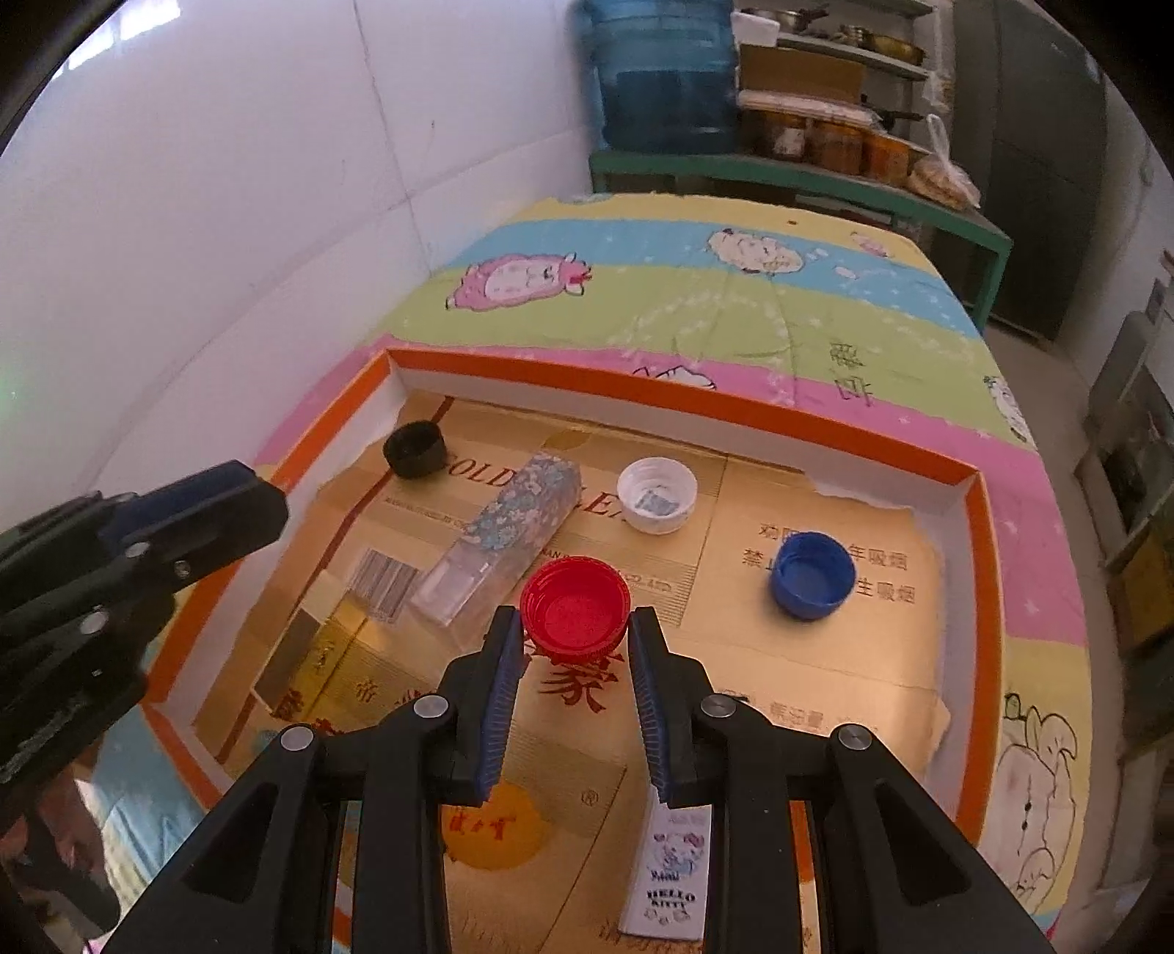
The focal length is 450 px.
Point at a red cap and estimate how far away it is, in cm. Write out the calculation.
Location: (577, 604)
Opposite edges: (520, 609), (629, 609)
Apparent size = 629 - 520 = 109 px
True size ≈ 3.0 cm
Depth = focal length · true size / apparent size = 450 · 3.0 / 109 = 12.4 cm
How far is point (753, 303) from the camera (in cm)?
27.5
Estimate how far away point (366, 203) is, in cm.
28.4
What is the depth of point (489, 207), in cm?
44.0
